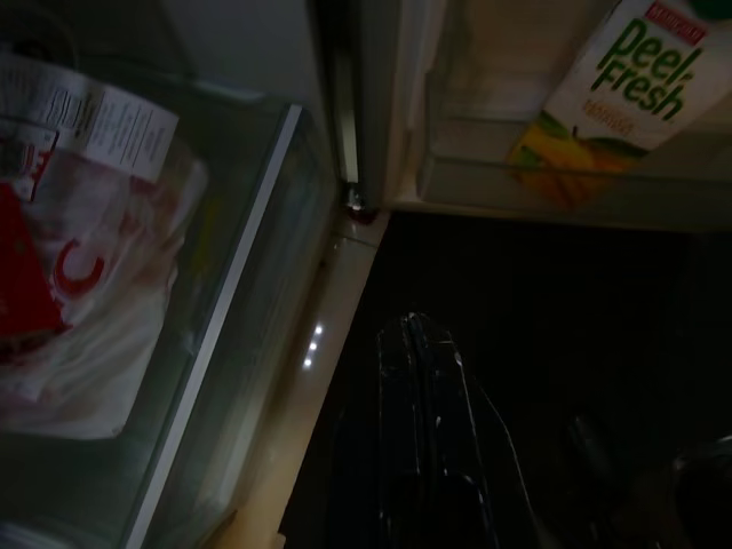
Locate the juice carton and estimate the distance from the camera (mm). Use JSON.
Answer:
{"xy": [619, 80], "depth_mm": 285}

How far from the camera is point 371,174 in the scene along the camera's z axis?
58.5 centimetres

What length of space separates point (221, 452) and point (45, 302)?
0.364 meters

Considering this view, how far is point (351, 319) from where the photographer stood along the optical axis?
2.622 ft

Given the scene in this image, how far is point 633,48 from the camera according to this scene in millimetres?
263

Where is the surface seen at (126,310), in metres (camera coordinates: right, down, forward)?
(-0.200, 0.032, 0.380)

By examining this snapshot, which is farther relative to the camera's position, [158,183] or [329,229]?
[329,229]

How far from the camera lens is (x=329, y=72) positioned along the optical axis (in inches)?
16.62

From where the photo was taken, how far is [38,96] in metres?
0.336

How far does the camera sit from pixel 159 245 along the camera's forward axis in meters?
0.396

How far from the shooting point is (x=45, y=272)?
0.330 meters

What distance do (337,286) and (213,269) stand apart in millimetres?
388

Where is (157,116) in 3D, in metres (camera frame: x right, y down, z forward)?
(-0.162, -0.118, 0.352)

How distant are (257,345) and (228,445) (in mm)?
153

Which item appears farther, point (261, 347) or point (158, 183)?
point (261, 347)

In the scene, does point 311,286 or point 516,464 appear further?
point 311,286

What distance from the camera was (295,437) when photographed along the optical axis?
30.49 inches

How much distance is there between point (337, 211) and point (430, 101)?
363 millimetres
